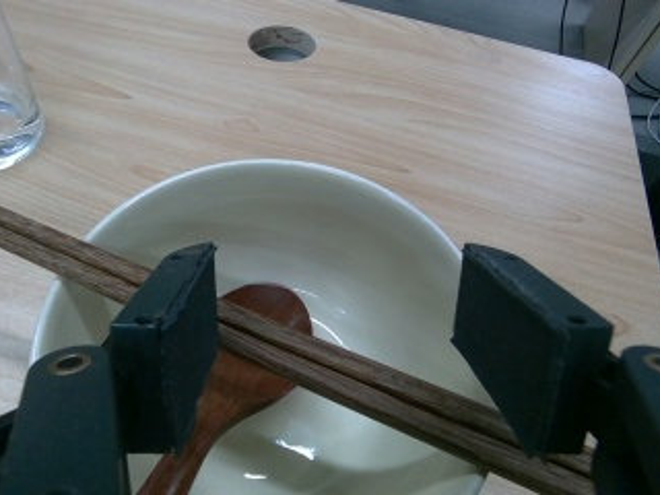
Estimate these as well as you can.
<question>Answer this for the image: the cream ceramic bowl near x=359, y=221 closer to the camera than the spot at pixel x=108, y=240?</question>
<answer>no</answer>
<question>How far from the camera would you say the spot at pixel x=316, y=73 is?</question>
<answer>approximately 308 mm</answer>
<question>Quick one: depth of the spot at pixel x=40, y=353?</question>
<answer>approximately 102 mm</answer>
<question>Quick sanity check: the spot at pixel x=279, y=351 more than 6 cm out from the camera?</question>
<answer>yes</answer>
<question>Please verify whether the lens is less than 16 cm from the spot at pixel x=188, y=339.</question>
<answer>yes</answer>
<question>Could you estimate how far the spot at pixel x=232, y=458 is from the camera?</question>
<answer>approximately 158 mm</answer>
